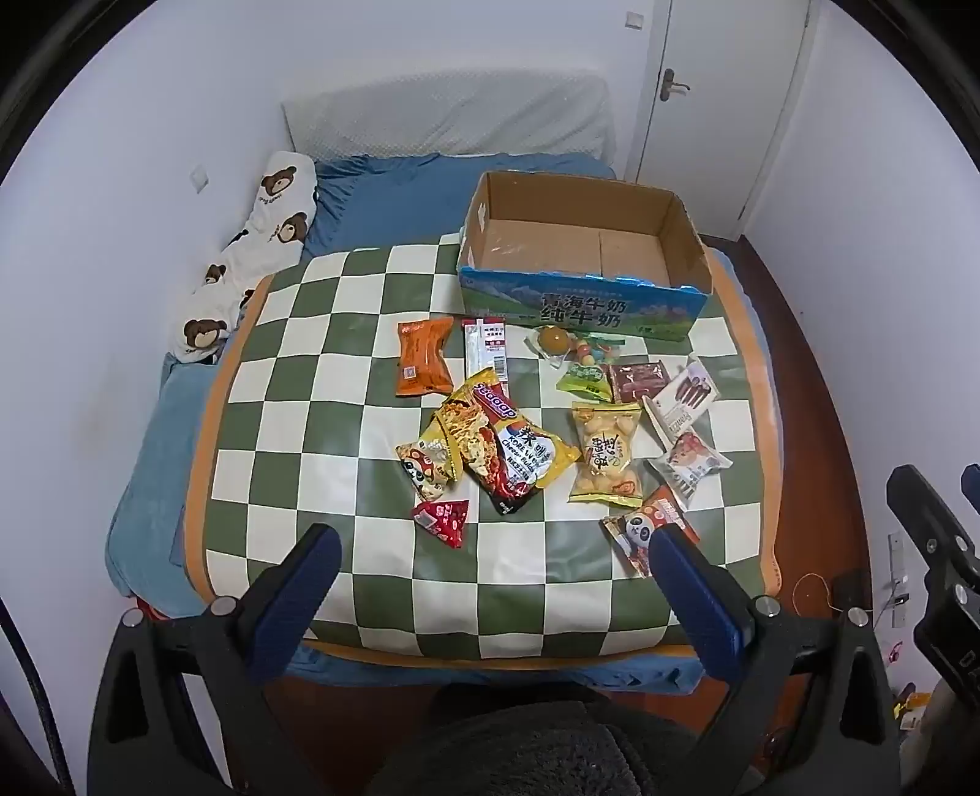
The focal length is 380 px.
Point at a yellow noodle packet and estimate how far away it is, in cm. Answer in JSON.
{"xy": [503, 441], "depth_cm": 46.7}
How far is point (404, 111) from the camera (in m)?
1.232
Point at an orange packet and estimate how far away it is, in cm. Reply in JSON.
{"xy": [423, 358], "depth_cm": 52.2}
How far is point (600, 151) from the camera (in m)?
1.423
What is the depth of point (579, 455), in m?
0.466
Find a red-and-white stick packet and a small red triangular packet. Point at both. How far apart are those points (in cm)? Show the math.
Red-and-white stick packet: pixel (487, 349), depth ~ 53.1 cm
Small red triangular packet: pixel (444, 520), depth ~ 43.2 cm
Offset in the image plane ~ 22.1 cm
Depth offset = 53.1 - 43.2 = 9.9 cm
Straight-line distance = sqrt(offset in the image plane**2 + depth offset**2) = sqrt(22.1**2 + 9.9**2) = 24.2 cm
